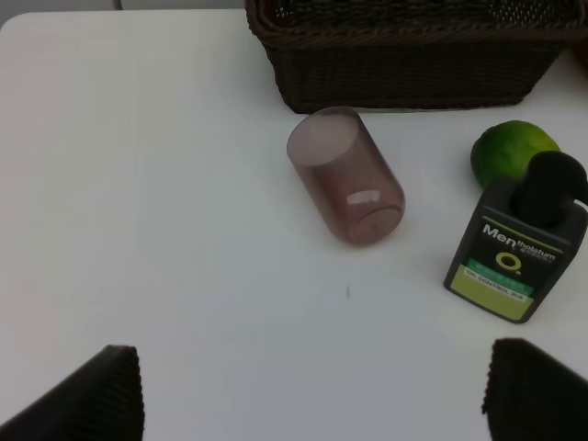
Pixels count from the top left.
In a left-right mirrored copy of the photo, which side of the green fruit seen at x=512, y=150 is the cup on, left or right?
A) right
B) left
A)
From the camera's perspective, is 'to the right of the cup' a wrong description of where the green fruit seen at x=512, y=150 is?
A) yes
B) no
B)
